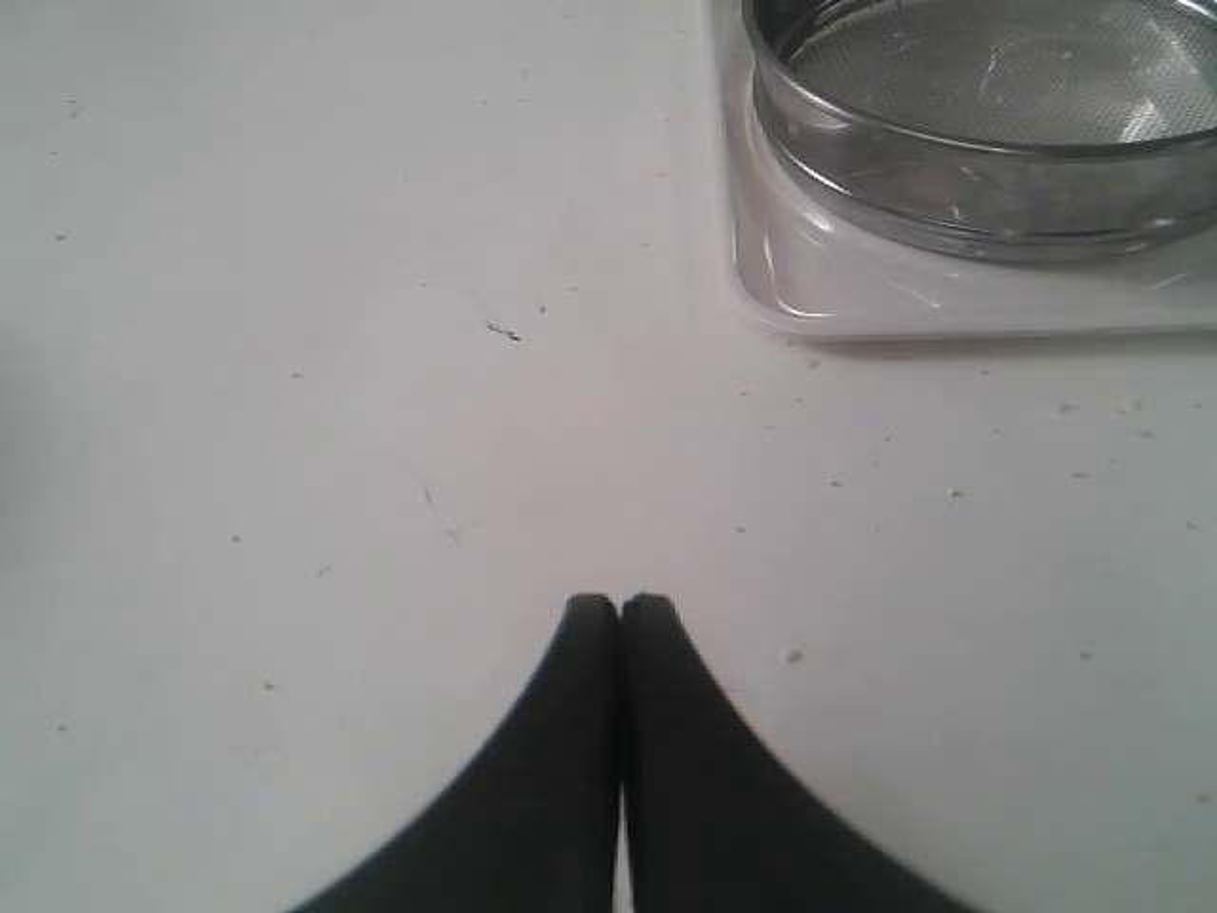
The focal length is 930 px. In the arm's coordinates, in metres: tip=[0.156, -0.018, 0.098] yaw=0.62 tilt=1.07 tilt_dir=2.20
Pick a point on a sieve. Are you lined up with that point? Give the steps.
Sieve: pixel (985, 172)
Going straight down, the gripper lands at: (619, 889)
Gap right in the picture ≈ 0.111 m
Gap up in the picture ≈ 0.188 m
Picture right, in the arm's axes = (cos(yaw), sin(yaw)) = (cos(0.62), sin(0.62)) = (0.814, 0.581)
Picture up, in the arm's axes = (-sin(yaw), cos(yaw)) = (-0.581, 0.814)
Move = gap right · picture right + gap up · picture up = 0.111 · (0.814, 0.581) + 0.188 · (-0.581, 0.814) = (-0.019, 0.218) m
New position = tip + move = (0.156, -0.018) + (-0.019, 0.218) = (0.137, 0.200) m
Distance to move = √((-0.019)² + 0.218²) = 0.219 m
Lined up (within 0.02 m)? 0.219 ≥ 0.02, so no
